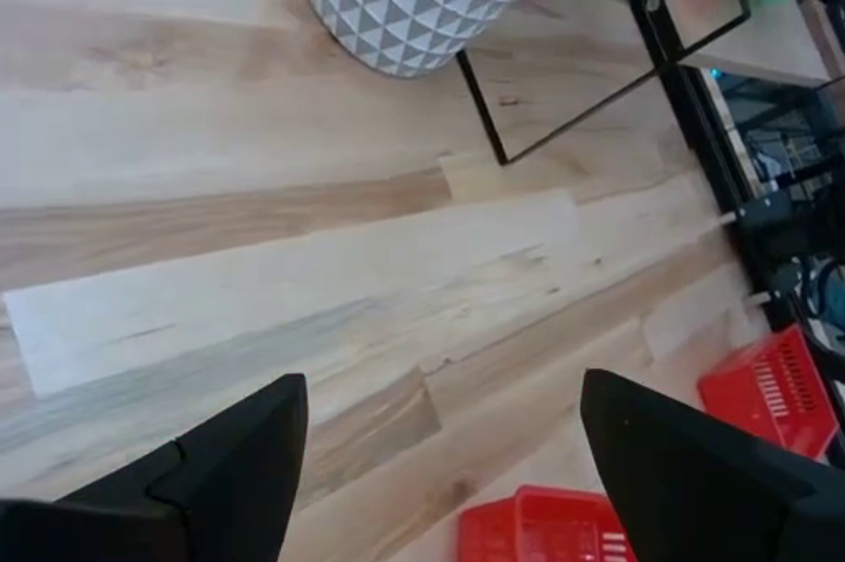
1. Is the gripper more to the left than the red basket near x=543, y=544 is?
yes
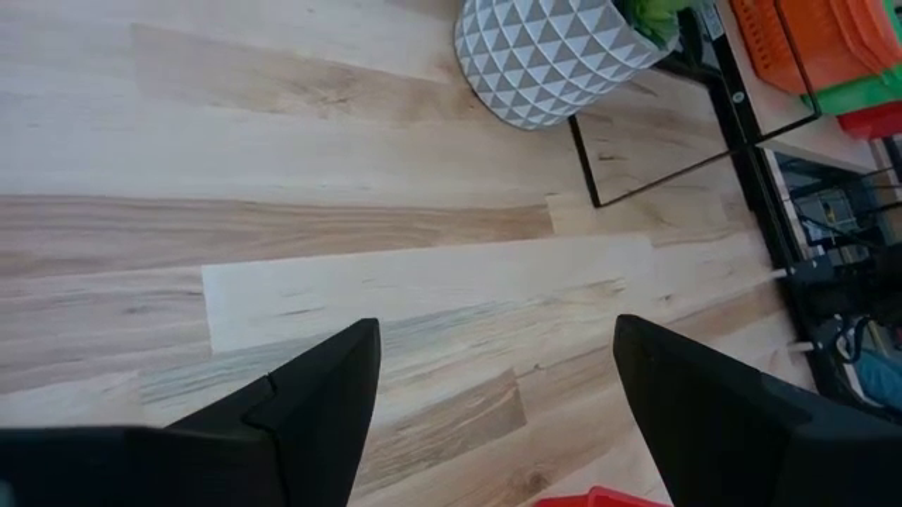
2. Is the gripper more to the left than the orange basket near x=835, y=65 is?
yes
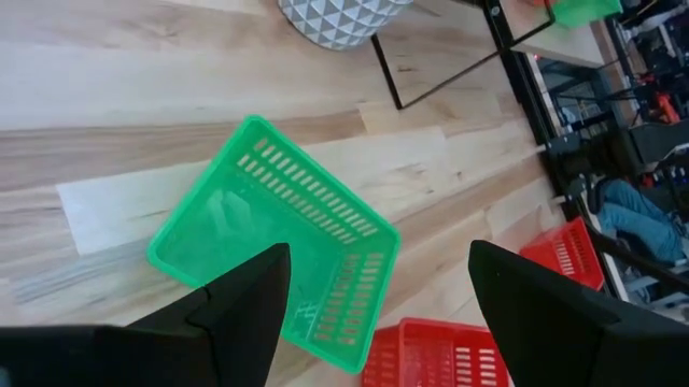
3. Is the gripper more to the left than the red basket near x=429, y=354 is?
yes
